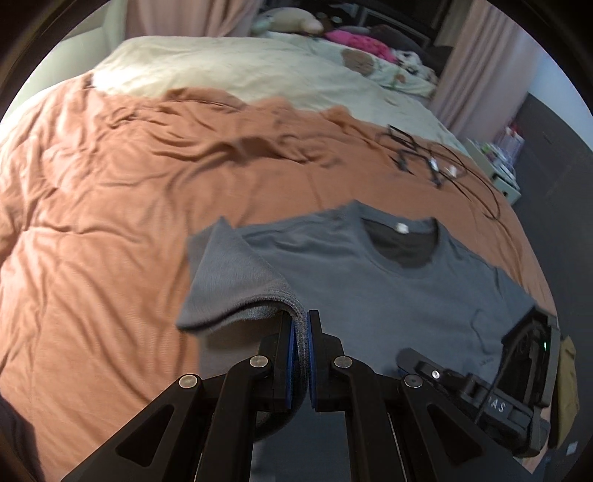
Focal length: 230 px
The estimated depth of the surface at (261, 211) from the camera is twenty-nine centimetres.
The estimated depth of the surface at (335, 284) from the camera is twenty-six centimetres.
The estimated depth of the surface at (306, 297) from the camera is twenty-four centimetres.
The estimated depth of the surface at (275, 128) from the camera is thirty-four centimetres.
